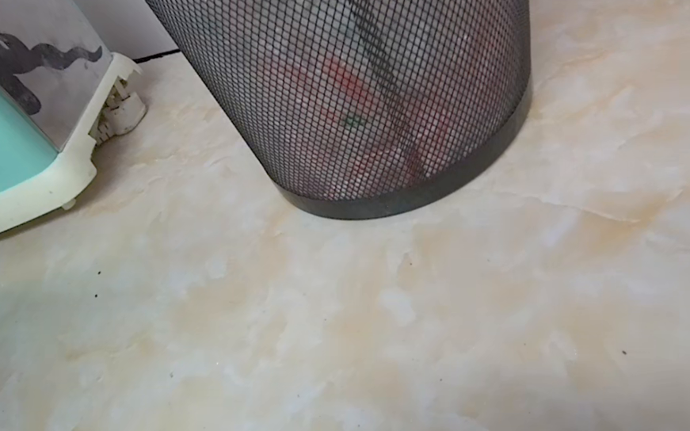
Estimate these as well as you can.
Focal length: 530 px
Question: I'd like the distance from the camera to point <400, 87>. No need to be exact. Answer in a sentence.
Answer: The z-distance from the camera to point <400, 87> is 26 cm.

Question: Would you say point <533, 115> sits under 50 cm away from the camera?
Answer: yep

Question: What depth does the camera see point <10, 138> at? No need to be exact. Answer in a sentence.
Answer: Point <10, 138> is at a depth of 40 cm.

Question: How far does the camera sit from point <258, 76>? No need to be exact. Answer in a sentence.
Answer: Looking through the camera, point <258, 76> is about 26 cm away.

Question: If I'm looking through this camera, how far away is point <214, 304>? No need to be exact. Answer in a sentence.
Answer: The camera is separated from point <214, 304> by 32 cm.

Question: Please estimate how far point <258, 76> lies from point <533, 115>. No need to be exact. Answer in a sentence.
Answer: As the crow flies, point <258, 76> to point <533, 115> is 17 cm.

